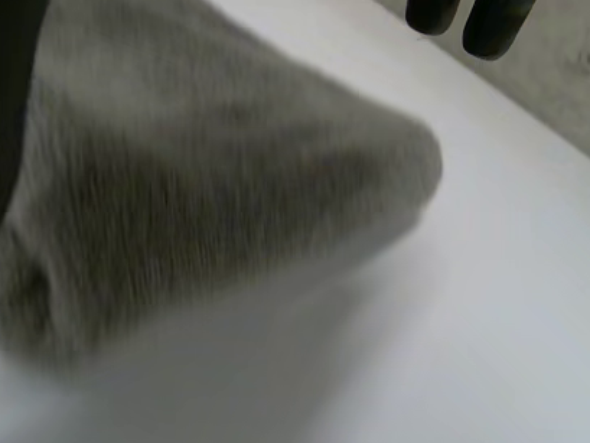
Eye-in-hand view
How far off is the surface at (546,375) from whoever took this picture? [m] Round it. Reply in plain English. 0.35 metres, roughly.
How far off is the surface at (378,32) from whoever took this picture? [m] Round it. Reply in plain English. 0.60 metres, roughly.
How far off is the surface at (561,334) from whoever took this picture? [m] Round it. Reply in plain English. 0.38 metres, roughly.
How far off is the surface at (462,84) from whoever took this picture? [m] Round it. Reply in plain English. 0.60 metres, roughly.
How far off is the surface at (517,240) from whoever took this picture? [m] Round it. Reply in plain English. 0.43 metres, roughly.
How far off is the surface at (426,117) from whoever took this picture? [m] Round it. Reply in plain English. 0.50 metres, roughly.
